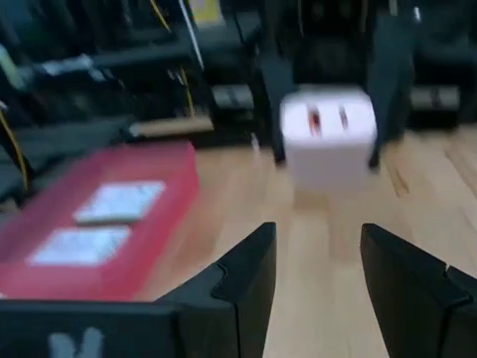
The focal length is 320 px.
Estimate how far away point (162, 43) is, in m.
0.934
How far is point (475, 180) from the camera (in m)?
0.438
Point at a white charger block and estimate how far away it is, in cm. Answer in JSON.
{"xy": [329, 148], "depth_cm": 14.6}
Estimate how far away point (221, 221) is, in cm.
44.0
